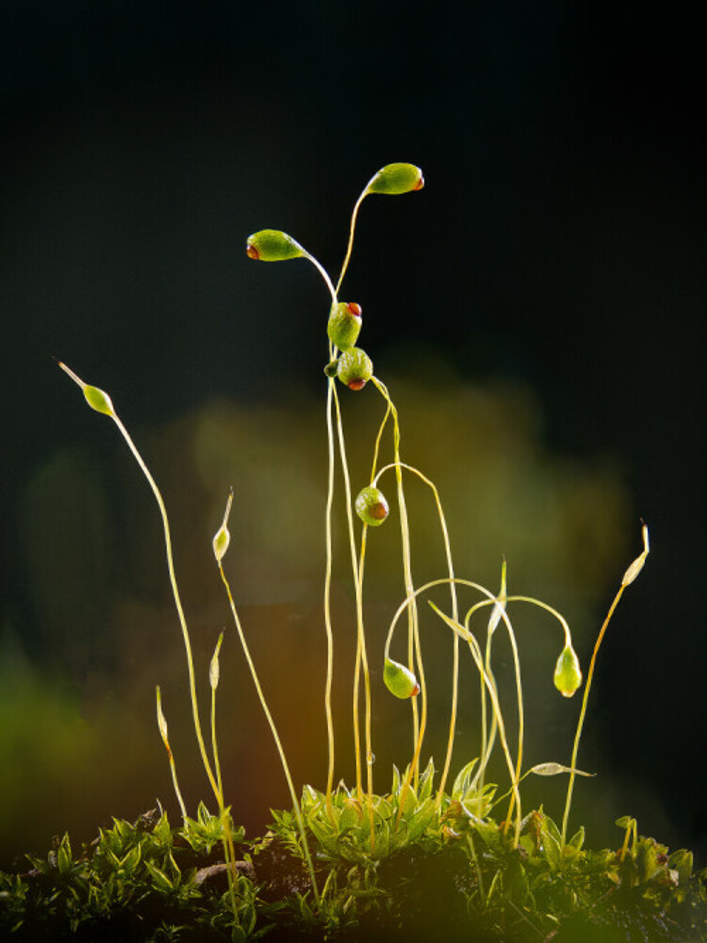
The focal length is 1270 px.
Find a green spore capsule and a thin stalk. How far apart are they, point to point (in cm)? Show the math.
Green spore capsule: pixel (273, 246), depth: about 5.9 cm
Thin stalk: pixel (358, 628), depth: about 6.5 cm
Gap in the image plane: about 1.9 cm
Depth gap = 6.5 - 5.9 = 0.6 cm
Distance = sqrt(gap in the image plane^2 + depth gap^2) = sqrt(1.9^2 + 0.6^2) = 2.0 cm
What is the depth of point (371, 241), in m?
0.079
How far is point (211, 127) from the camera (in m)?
0.077
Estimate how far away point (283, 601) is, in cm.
7.7
